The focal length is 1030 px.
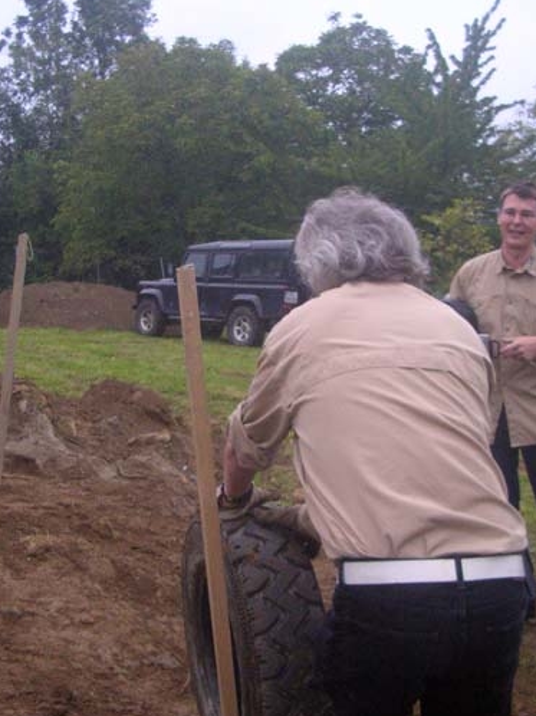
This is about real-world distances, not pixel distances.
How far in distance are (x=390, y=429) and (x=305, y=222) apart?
67cm

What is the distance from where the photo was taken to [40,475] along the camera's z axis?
6.90 metres

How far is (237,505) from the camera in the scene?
9.91 ft

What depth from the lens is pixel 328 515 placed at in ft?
7.52

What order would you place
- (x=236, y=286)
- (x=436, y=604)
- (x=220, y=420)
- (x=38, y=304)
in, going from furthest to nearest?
(x=38, y=304)
(x=236, y=286)
(x=220, y=420)
(x=436, y=604)

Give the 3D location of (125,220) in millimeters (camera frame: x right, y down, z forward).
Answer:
(-4376, -4218, 31789)

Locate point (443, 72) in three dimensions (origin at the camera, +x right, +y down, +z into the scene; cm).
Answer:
(484, -788, 2893)

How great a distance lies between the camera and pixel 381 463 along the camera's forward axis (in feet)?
7.36

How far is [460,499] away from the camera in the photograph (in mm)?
2248

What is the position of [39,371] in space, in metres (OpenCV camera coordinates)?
(-2.54, 0.15, 11.42)

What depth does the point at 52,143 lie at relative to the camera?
41349 millimetres

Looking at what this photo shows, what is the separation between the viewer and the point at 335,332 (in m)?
2.41

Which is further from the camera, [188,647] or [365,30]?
[365,30]

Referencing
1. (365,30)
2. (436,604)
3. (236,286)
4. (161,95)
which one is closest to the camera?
(436,604)

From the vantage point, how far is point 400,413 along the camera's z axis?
228cm

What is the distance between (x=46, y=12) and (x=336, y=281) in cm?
5050

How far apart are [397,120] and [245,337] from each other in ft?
63.6

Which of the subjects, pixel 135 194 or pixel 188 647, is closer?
pixel 188 647

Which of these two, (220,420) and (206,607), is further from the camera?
(220,420)

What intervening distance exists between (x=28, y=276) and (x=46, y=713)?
3623 cm

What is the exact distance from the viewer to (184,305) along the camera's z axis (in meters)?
2.73

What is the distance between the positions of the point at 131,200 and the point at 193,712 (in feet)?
94.6

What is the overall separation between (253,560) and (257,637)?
0.22 m
